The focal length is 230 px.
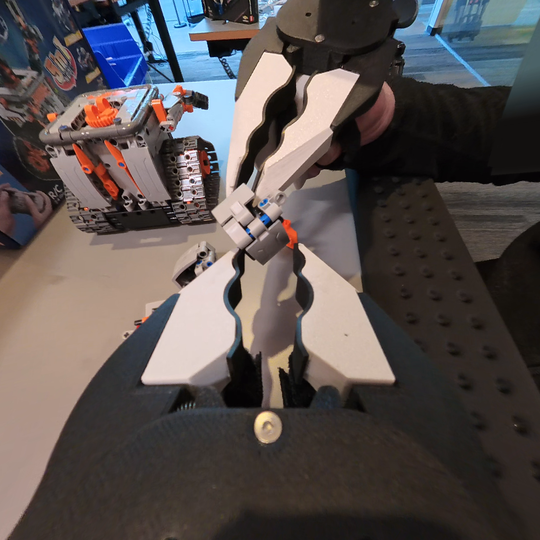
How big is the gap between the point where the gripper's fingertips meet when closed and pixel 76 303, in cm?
21.9

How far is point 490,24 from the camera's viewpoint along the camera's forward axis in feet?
9.089

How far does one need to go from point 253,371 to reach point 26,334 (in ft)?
0.731

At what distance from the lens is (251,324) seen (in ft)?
0.677

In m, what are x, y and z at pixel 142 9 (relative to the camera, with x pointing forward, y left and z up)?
(2.930, 1.646, 3.362)

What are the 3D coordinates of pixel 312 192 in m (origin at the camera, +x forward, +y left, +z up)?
(0.299, -0.056, 0.103)

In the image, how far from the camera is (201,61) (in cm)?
284.4

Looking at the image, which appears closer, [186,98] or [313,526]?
[313,526]

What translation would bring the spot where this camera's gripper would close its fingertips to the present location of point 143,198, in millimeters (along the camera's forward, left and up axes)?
(95, 137, 63)

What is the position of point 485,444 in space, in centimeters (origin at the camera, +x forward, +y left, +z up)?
(13.3, -12.7, -10.3)

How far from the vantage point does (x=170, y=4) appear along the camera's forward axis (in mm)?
3681

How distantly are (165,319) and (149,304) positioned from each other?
0.162m

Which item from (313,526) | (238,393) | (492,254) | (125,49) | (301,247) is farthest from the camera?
(492,254)

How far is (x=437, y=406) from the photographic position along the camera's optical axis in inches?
2.22

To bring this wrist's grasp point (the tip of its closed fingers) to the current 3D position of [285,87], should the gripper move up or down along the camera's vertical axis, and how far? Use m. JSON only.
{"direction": "up", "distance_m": 0.096}

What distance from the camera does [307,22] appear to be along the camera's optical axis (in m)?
0.143

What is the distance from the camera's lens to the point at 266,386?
0.178 meters

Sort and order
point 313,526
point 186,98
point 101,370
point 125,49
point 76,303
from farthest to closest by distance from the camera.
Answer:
point 125,49 > point 186,98 > point 76,303 > point 101,370 > point 313,526

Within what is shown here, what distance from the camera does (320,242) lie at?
252mm

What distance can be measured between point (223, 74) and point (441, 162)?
3182 mm

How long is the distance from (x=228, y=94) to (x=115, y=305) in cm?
50.1

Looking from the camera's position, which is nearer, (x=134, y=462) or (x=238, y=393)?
(x=134, y=462)

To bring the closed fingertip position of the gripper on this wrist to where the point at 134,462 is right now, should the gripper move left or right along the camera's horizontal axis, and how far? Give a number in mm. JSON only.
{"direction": "left", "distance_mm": 26}

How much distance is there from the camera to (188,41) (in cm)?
325.6

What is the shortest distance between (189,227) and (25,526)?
266 millimetres

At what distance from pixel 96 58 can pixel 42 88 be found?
13.9 cm

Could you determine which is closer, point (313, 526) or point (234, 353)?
point (313, 526)
